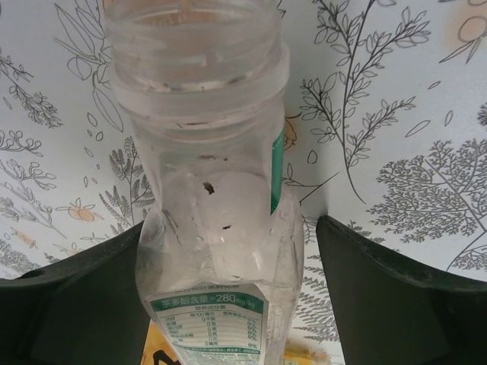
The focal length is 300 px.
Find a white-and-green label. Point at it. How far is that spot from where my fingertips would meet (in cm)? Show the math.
Where the fingertips would meet: at (241, 219), depth: about 14.9 cm
White-and-green label: at (211, 323), depth: about 11.4 cm
Forward = object depth - fingertip depth = 11.4 - 14.9 = -3.5 cm
Right of the fingertips: about -1.1 cm
Down from the fingertips: about 3.5 cm
Total distance = sqrt(forward^2 + right^2 + down^2) = sqrt((-3.5)^2 + (-1.1)^2 + 3.5^2) = 5.1 cm
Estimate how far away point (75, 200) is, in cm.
17.6
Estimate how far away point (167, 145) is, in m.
0.07
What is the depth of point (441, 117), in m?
0.10
